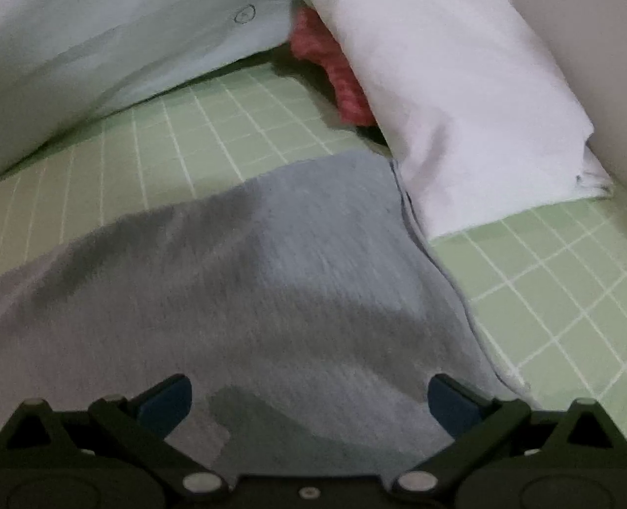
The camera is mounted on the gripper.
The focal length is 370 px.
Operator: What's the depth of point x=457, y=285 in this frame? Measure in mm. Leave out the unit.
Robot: 210
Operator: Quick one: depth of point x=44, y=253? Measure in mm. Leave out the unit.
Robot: 231
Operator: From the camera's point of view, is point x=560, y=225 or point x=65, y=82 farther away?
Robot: point x=65, y=82
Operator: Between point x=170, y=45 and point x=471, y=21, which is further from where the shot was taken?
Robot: point x=170, y=45
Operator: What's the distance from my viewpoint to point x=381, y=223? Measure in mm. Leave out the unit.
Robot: 244
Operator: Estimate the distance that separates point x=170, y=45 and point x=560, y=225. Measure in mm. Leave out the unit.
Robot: 420
